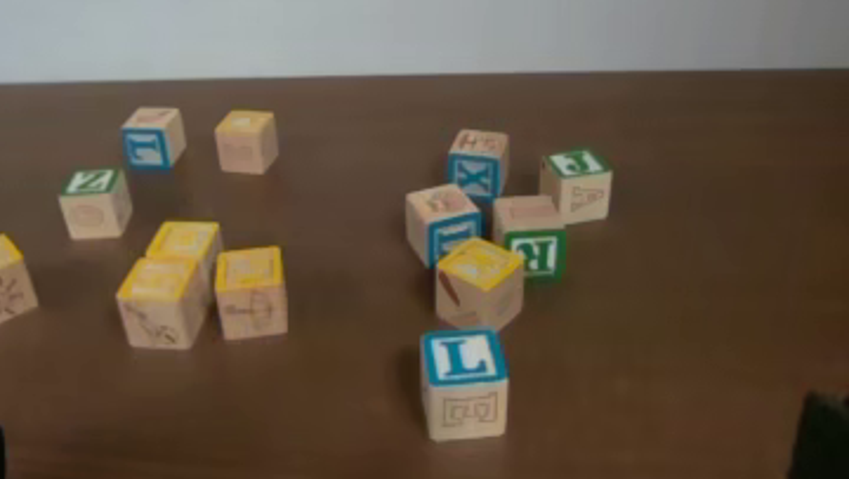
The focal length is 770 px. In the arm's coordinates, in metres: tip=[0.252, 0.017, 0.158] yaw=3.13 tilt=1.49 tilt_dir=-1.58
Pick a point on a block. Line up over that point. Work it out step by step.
Block: pixel (465, 376)
Going straight down, the gripper lands: below the image
Offset right in the image ≈ 0.031 m
Offset up in the image ≈ 0.151 m
Image right, in the arm's axes = (cos(yaw), sin(yaw)) = (cos(3.13), sin(3.13)) = (-1.000, 0.012)
Image up, in the arm's axes = (-sin(yaw), cos(yaw)) = (-0.012, -1.000)
Move = offset right * image right + offset up * image up = 0.031 * (-1.000, 0.012) + 0.151 * (-0.012, -1.000) = (-0.033, -0.151) m
New position = tip + move = (0.252, 0.017) + (-0.033, -0.151) = (0.219, -0.134) m
Distance to move = sqrt((-0.033)^2 + (-0.151)^2) = 0.155 m
Lined up to begin with (within 0.02 m)? 0.155 >= 0.02, so no
